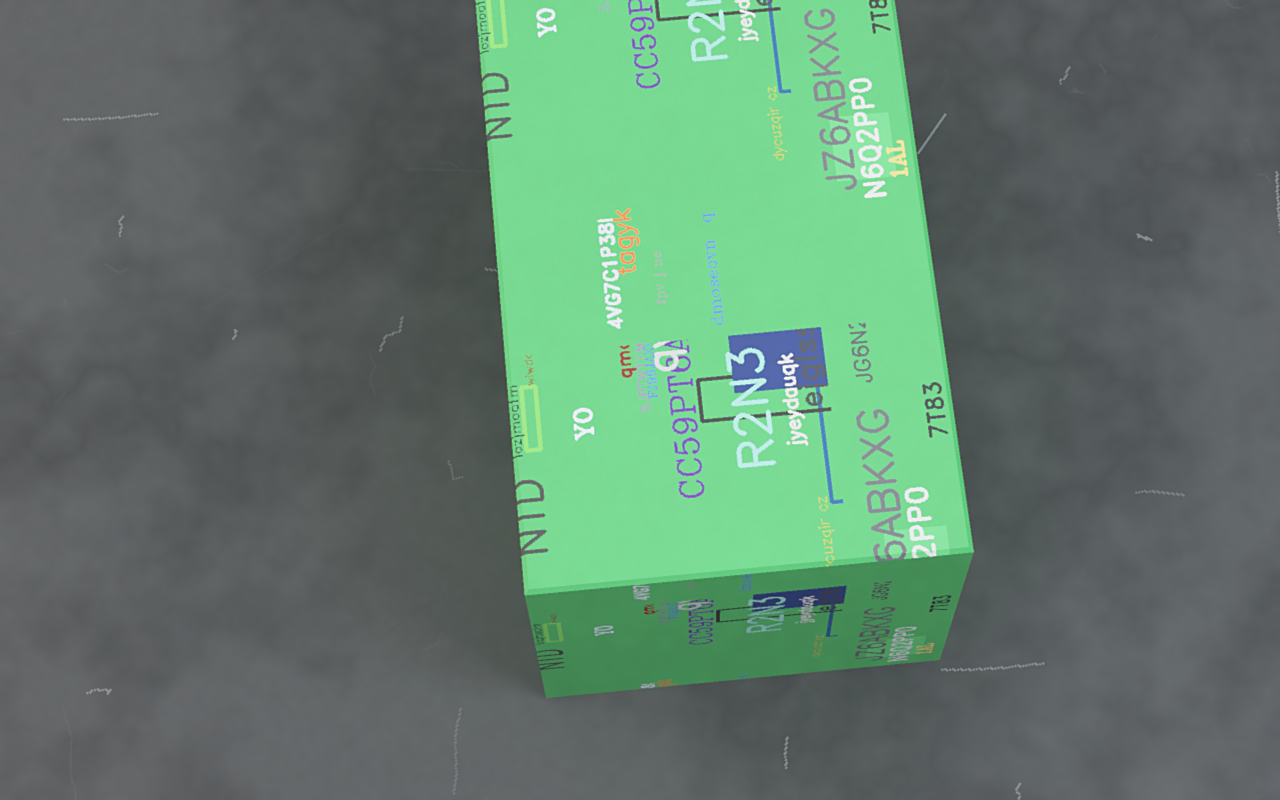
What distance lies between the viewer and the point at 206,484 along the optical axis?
0.56 metres

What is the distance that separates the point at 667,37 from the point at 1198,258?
13.2cm

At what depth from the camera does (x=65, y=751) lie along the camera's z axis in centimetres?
53.6

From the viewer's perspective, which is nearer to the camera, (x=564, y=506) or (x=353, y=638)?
(x=564, y=506)

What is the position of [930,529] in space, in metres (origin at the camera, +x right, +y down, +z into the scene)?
(0.050, 0.022, 0.472)

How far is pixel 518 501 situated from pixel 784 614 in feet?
0.18

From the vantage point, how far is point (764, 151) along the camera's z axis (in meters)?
0.50

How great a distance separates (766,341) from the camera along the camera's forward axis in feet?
1.59

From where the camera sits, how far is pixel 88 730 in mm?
537

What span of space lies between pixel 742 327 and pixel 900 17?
5.09 inches

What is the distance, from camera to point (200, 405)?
56.1 centimetres

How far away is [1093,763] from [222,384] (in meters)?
0.19

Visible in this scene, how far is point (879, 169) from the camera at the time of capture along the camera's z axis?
497 mm

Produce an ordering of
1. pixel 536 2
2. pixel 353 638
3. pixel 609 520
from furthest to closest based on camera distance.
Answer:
pixel 353 638, pixel 536 2, pixel 609 520

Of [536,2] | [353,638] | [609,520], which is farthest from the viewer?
[353,638]

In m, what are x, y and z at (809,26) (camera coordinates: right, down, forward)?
(0.031, -0.069, 0.507)

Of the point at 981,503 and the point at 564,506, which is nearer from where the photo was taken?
the point at 564,506

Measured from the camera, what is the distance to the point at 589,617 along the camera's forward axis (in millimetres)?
487

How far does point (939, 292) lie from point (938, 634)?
0.266 ft

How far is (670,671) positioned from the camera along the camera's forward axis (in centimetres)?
52.7

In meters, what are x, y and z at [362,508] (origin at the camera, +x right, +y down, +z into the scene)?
(-0.056, 0.022, 0.552)

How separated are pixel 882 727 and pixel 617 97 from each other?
0.13 m
